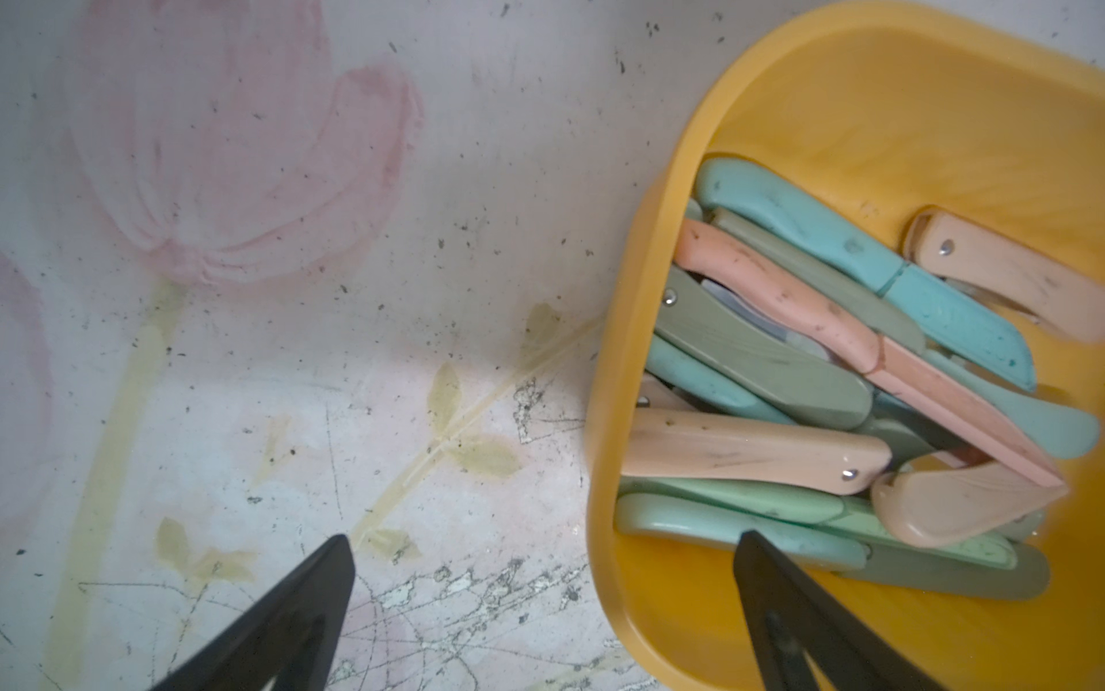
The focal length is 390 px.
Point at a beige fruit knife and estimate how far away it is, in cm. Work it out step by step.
Pixel: (681, 442)
Endpoints: (754, 479), (760, 421)
Apparent span = √((760 - 754)² + (479 - 421)²) = 58 px
Real span ≈ 1.9 cm
Distance = focal length · real span / apparent span = 390 · 1.9 / 58 = 12.8 cm
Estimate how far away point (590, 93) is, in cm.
14.3
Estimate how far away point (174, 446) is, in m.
0.143
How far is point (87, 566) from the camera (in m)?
0.145
